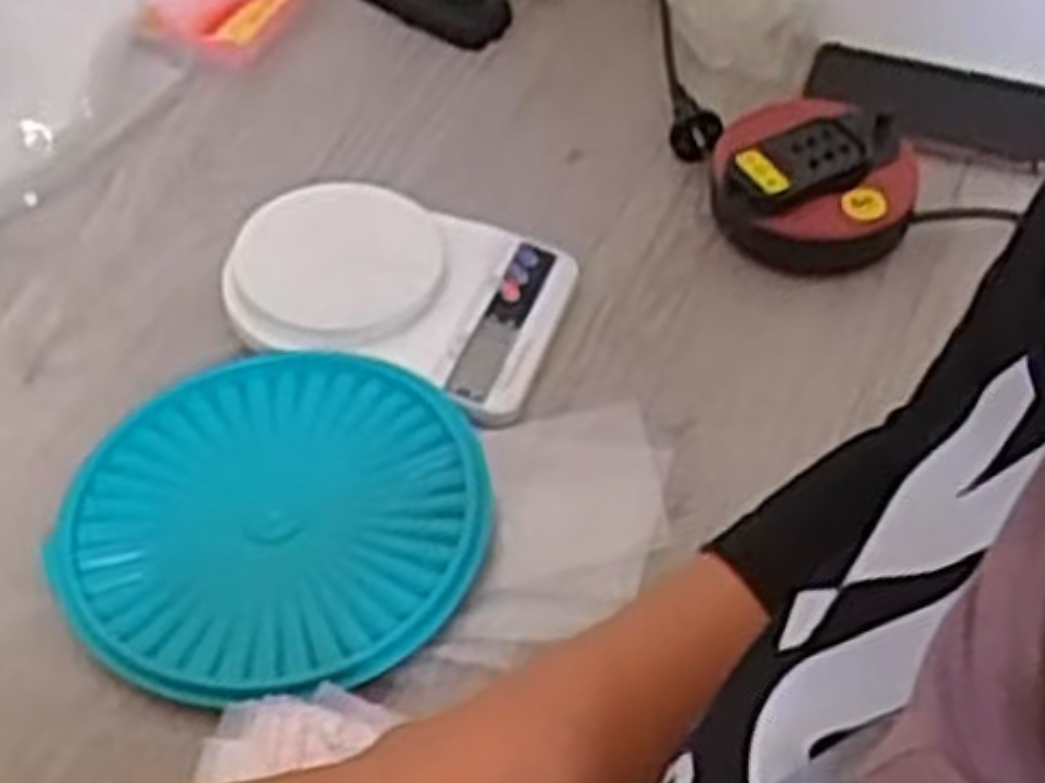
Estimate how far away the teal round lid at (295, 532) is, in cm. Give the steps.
Edge pixels: (46, 537), (493, 537)
Physical span ≈ 22.2 cm
Apparent span = 493 - 46 = 447 px
Focal length ≈ 1620 px
Depth = focal length · physical span / apparent span = 1620 · 22.2 / 447 = 80.5 cm
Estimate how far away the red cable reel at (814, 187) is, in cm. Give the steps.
Edge pixels: (708, 187), (919, 187)
Physical span ≈ 12.4 cm
Apparent span = 919 - 708 = 211 px
Depth = focal length · physical span / apparent span = 1620 · 12.4 / 211 = 95.2 cm
